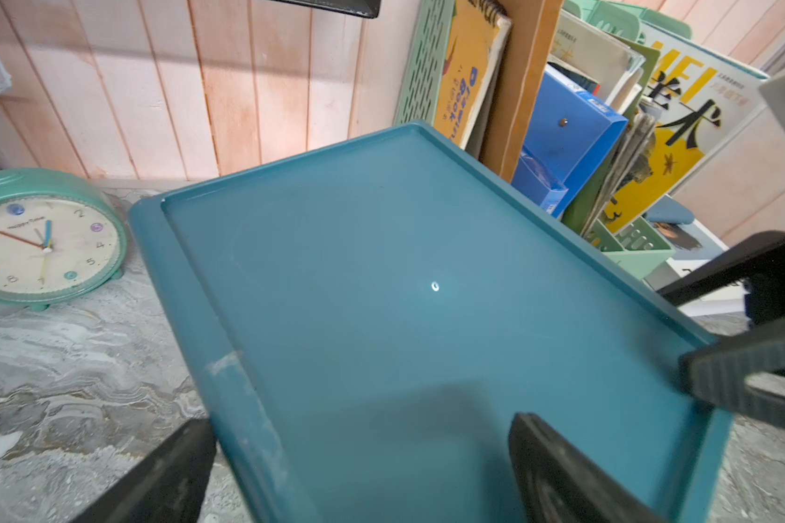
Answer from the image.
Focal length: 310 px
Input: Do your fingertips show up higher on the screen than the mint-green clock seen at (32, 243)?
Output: no
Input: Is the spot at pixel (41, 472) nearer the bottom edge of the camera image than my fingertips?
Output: yes
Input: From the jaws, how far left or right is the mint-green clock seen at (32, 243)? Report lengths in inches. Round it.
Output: 12 left
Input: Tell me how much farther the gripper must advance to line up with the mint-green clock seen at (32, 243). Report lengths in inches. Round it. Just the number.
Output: 8
